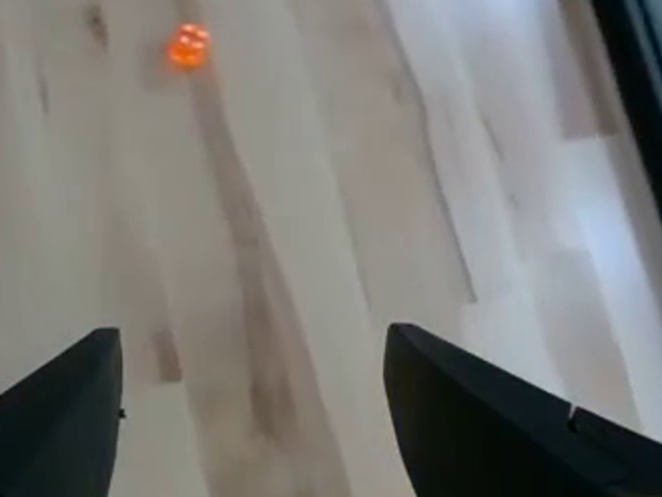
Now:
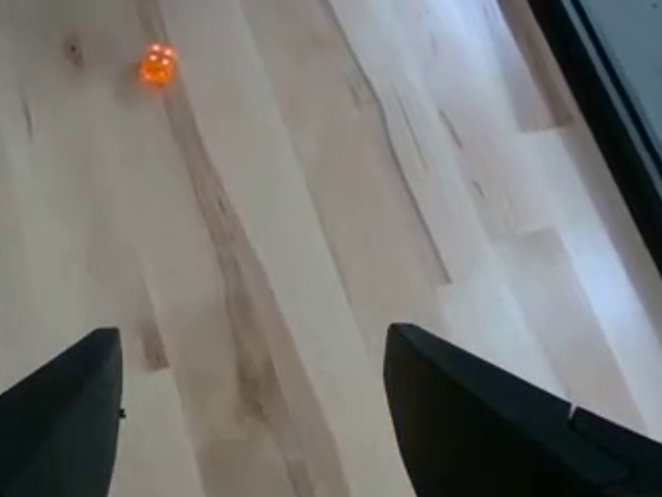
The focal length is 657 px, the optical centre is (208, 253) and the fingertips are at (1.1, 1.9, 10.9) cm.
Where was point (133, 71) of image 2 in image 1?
[161, 52]
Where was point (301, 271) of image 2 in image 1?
[324, 279]
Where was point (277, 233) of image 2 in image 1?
[302, 237]
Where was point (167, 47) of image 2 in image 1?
[201, 27]
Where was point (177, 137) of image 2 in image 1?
[203, 128]
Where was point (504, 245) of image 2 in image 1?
[534, 264]
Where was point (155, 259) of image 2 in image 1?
[173, 259]
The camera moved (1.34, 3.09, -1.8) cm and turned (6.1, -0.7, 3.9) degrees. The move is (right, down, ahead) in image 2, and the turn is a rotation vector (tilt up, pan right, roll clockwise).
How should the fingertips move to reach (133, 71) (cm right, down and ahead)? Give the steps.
Same point in image 1: (161, 52)
Lens distortion: small
Without the rotation = (161, 52) rotated by (-6.1, 0.7, -3.9) degrees = (159, 130)
Shift in y = 130 − 71 = 59 px
Pixels from centre = 130 − 253 = -123 px
Depth = (focal length × move down − pixels from centre × move ahead) / shift = (657 × 3.09 − (-123) × (-1.8)) / 59 = (2030.13 − 221.4) / 59 = 1808.73 / 59 = 30.7 cm
Right of the camera = (x − centre x) × depth / focal length = (133 − 208) × 30.7 / 657 = -3.5 cm
Down from the camera = (y − centre y) × depth / focal length = (71 − 253) × 30.7 / 657 = -8.5 cm
Offset = (right, down, depth) − fingertips = (-3.5, -8.5, 30.7) − (1.1, 1.9, 10.9) = (-4.6, -10.4, 19.8) cm
Would the fingertips close on that exact spot? no
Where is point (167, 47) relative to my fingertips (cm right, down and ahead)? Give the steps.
Same point in image 1: (201, 27)
Lens distortion: small
Without the rotation = (201, 27) rotated by (-6.1, 0.7, -3.9) degrees = (197, 103)
Shift in y = 103 − 47 = 56 px
Pixels from centre = 103 − 253 = -150 px
Depth = (focal length × move down − pixels from centre × move ahead) / shift = (657 × 3.09 − (-150) × (-1.8)) / 56 = (2030.13 − 270) / 56 = 1760.13 / 56 = 31.4 cm
Right of the camera = (x − centre x) × depth / focal length = (167 − 208) × 31.4 / 657 = -2.0 cm
Down from the camera = (y − centre y) × depth / focal length = (47 − 253) × 31.4 / 657 = -9.8 cm
Offset = (right, down, depth) − fingertips = (-2.0, -9.8, 31.4) − (1.1, 1.9, 10.9) = (-3.1, -11.7, 20.5) cm
Would the fingertips close on that exact spot? no
